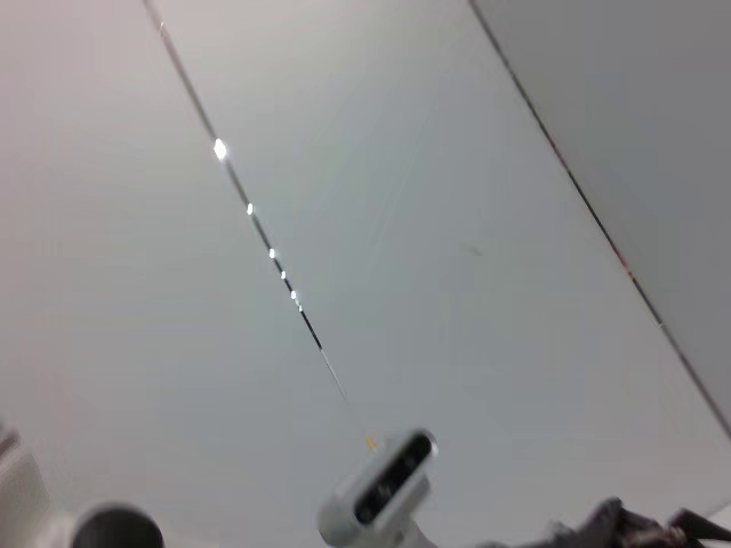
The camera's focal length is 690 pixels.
Can you see whether point (x=565, y=219) or point (x=708, y=21) is farther from the camera?
=> point (x=565, y=219)
Please verify whether the lens is less than 610 mm from point (x=600, y=409). (Y/N)
=> N
How far away from the viewer does point (x=197, y=69) sit? Use millimeters. A rough figure will do. Just the number.
=> 903
what is distance of point (x=443, y=403) to the camera
Use millimeters. A rough figure will do. Just the number.
=> 866
Work out how far point (x=115, y=70) is from the camera's viewpoint. Use millimeters. A rough figure will do. Just the number.
=> 892
What's the camera's distance to point (x=307, y=117)? Use millimeters. A rough figure will do. Just the number.
=> 911
Straight-line distance, point (x=600, y=409) to point (x=115, y=70)? Use millimeters. A rough figure will do. Just the number.
=> 750
